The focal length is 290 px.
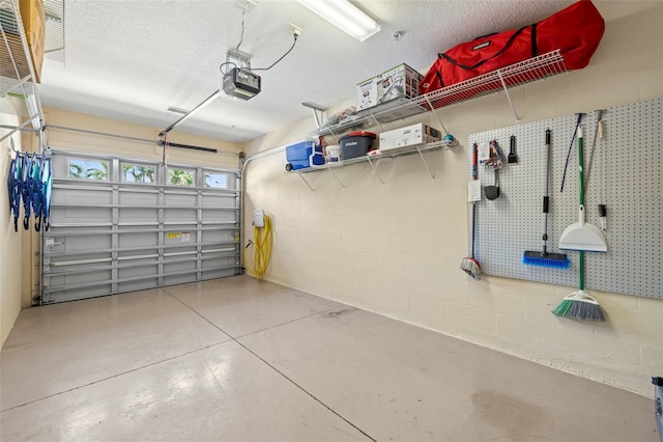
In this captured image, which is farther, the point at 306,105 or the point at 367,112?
the point at 306,105

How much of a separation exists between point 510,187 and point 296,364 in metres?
2.20

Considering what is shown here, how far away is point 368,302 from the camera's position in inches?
137

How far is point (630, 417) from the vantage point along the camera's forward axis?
164 cm

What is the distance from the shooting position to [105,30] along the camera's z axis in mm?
2346

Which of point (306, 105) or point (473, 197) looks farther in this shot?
point (306, 105)

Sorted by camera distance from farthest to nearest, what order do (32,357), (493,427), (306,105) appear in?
(306,105), (32,357), (493,427)

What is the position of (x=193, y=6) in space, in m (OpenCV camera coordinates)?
(-1.01, -1.55, 2.10)

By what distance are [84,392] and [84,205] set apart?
10.7ft

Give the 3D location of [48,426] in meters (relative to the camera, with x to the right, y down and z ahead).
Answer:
(-1.54, 1.12, 1.57)

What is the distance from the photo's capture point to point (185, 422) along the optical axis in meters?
1.61

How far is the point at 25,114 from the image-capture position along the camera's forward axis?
318 centimetres

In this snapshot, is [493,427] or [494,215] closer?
[493,427]

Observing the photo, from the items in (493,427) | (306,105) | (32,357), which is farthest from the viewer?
(306,105)

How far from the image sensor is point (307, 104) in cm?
385

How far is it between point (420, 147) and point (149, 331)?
3.20 m

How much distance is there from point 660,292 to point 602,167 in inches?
32.7

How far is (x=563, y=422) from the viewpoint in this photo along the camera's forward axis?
1603 mm

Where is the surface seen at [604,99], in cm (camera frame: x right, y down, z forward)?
(186, -83, 196)

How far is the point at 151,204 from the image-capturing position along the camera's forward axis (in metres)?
4.77

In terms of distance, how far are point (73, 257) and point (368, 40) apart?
4.77m

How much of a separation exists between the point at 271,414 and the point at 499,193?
2.30m

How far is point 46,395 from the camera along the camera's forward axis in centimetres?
184
